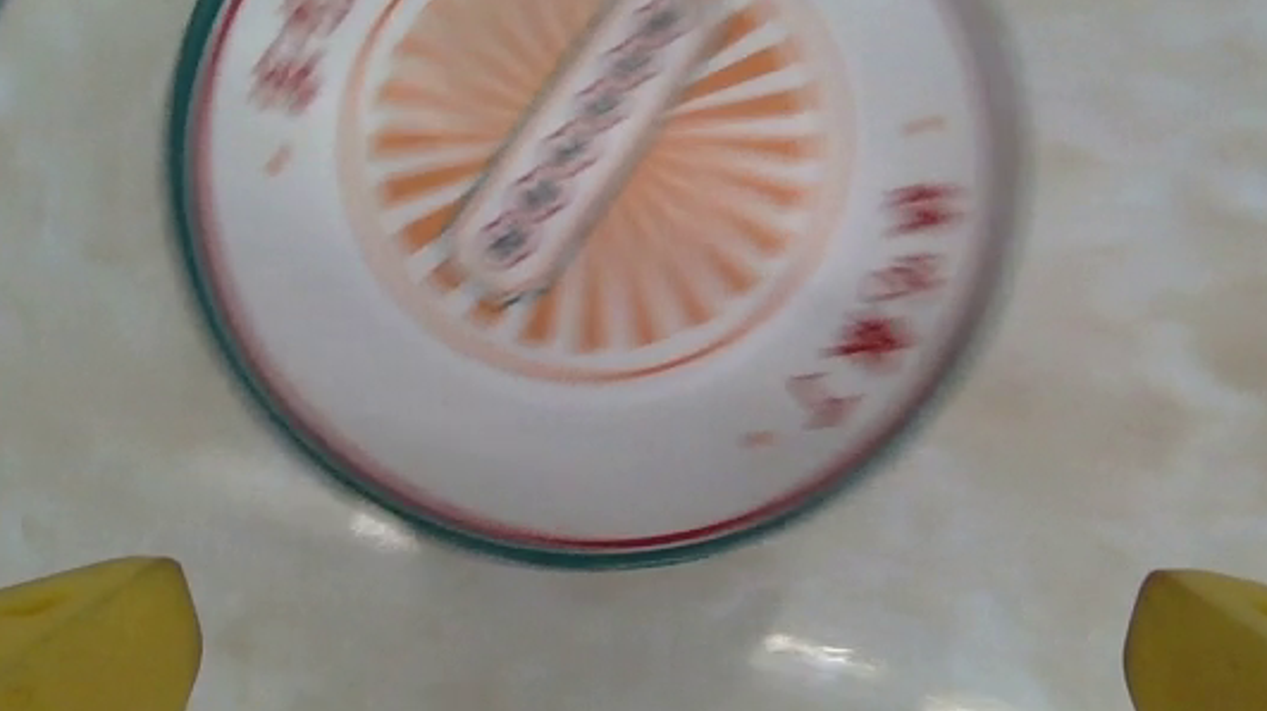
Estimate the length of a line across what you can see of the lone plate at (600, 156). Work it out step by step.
Real size ≈ 20.5 cm
Edge pixels: (172, 162), (1015, 162)
Apparent size = 1015 − 172 = 843 px
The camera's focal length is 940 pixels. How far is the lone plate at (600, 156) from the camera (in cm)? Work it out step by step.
Depth = focal length × real size ÷ apparent size = 940 × 20.5 ÷ 843 = 22.9 cm
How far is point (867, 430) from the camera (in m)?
0.215
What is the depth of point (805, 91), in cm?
25.6
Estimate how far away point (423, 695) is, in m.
0.222
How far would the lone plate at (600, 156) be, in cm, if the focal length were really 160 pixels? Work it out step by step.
Depth = focal length × real size ÷ apparent size = 160 × 20.5 ÷ 843 = 3.9 cm
